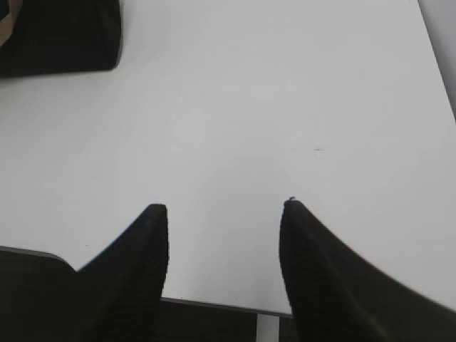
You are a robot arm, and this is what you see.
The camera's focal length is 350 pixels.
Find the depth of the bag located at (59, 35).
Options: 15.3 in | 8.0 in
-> 15.3 in
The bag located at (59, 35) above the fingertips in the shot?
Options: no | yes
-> yes
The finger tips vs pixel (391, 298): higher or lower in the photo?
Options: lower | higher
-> higher
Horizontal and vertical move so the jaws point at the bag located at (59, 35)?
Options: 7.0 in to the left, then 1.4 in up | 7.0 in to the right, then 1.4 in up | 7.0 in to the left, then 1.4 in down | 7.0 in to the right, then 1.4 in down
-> 7.0 in to the left, then 1.4 in up
